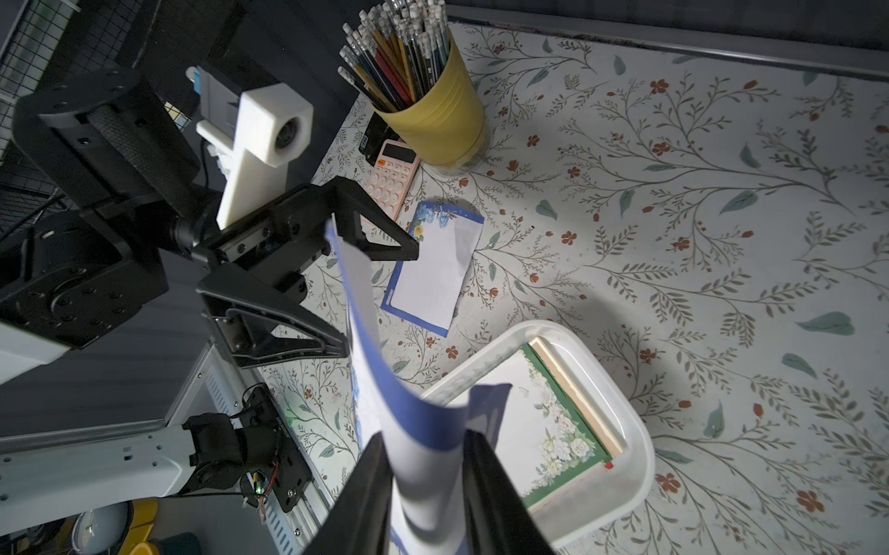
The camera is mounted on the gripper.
Along the hand's own axes, what displacement gets it to the white storage box at pixel <603, 494> (cm)? right 16 centimetres, down 22 centimetres, forward 12 centimetres
What is the forward (approach-axis) distance from the jaw tips to the stationery paper at pixel <446, 228> (cm)? 36 centimetres
Is the stationery paper at pixel <446, 228> to the gripper's left or to its right? right
